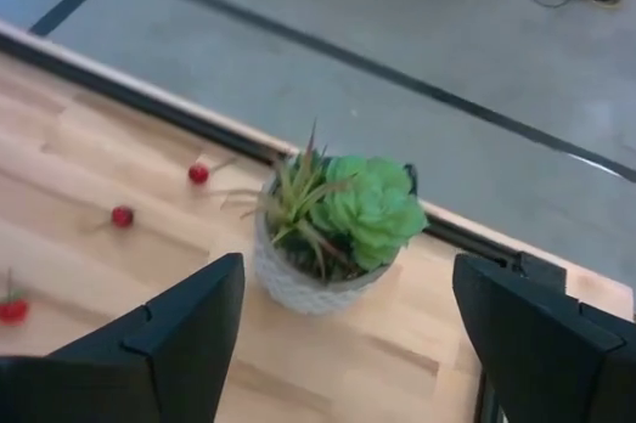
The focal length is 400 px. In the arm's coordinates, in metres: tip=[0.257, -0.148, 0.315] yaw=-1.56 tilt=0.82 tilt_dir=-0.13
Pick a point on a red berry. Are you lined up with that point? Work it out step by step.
Red berry: at (198, 169)
Where the gripper would land if it went straight down: (285, 361)
Gap right in the image ≈ -0.110 m
Gap up in the image ≈ 0.202 m
Image right, in the arm's axes = (cos(yaw), sin(yaw)) = (cos(-1.56), sin(-1.56)) = (0.011, -1.000)
Image up, in the arm's axes = (-sin(yaw), cos(yaw)) = (1.000, 0.011)
Move = gap right × image right + gap up × image up = -0.110 × (0.011, -1.000) + 0.202 × (1.000, 0.011) = (0.201, 0.112) m
New position = tip + move = (0.257, -0.148) + (0.201, 0.112) = (0.458, -0.036) m
Length of the move = √(0.201² + 0.112²) = 0.230 m
Lined up (within 0.02 m)? 0.230 ≥ 0.02, so no
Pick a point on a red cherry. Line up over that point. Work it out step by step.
Red cherry: at (10, 308)
Where the gripper would land if it went straight down: (285, 361)
Gap right in the image ≈ -0.258 m
Gap up in the image ≈ 0.039 m
Image right, in the arm's axes = (cos(yaw), sin(yaw)) = (cos(-1.56), sin(-1.56)) = (0.011, -1.000)
Image up, in the arm's axes = (-sin(yaw), cos(yaw)) = (1.000, 0.011)
Move = gap right × image right + gap up × image up = -0.258 × (0.011, -1.000) + 0.039 × (1.000, 0.011) = (0.036, 0.258) m
New position = tip + move = (0.257, -0.148) + (0.036, 0.258) = (0.293, 0.110) m
Length of the move = √(0.036² + 0.258²) = 0.260 m
Already lined up (within 0.02 m)? 0.260 ≥ 0.02, so no
